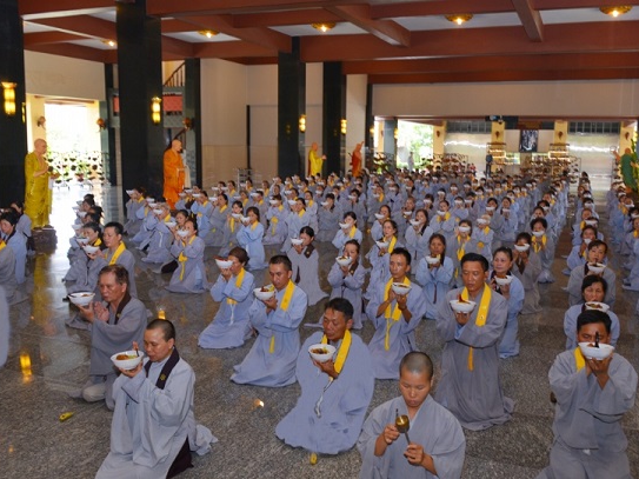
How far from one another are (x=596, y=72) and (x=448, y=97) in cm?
719

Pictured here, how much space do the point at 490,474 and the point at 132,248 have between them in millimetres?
11199

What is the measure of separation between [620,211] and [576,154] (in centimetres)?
3029

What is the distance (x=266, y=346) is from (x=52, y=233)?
10123mm

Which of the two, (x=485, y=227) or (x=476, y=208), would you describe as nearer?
(x=485, y=227)

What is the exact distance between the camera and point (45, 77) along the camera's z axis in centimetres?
2579

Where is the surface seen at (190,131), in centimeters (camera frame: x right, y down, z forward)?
(-522, -437, 2700)

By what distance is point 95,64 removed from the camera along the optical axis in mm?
28131

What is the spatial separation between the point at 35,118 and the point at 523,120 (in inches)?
1100

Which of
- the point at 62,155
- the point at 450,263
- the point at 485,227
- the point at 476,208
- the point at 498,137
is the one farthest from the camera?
the point at 498,137

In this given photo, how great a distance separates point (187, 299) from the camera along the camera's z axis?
10450mm

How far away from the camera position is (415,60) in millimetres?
29089

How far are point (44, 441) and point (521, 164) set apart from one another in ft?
123

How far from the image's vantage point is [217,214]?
1493 cm

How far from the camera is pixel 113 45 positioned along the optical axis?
86.1ft

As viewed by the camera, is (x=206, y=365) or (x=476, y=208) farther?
(x=476, y=208)

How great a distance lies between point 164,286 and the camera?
1126 centimetres

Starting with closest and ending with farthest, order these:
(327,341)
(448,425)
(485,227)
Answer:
(448,425)
(327,341)
(485,227)

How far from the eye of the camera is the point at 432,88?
34749 millimetres

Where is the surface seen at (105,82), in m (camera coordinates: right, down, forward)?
(-9.18, -6.71, 28.74)

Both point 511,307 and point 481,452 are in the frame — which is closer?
point 481,452

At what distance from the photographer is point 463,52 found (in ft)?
70.4

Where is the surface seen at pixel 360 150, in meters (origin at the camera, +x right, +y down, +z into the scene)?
(1.89, -4.09, 30.44)
